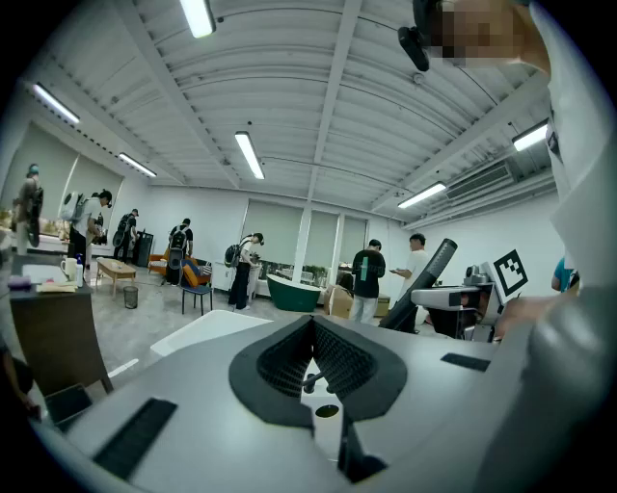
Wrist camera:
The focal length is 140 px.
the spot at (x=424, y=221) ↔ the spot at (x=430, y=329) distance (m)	2.43
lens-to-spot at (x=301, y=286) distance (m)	3.07
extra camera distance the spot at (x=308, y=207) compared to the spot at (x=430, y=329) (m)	1.50
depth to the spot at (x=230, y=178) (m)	2.83
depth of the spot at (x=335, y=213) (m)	3.76
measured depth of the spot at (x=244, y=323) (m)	1.02
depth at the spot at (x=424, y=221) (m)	2.94
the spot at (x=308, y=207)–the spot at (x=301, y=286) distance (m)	2.00
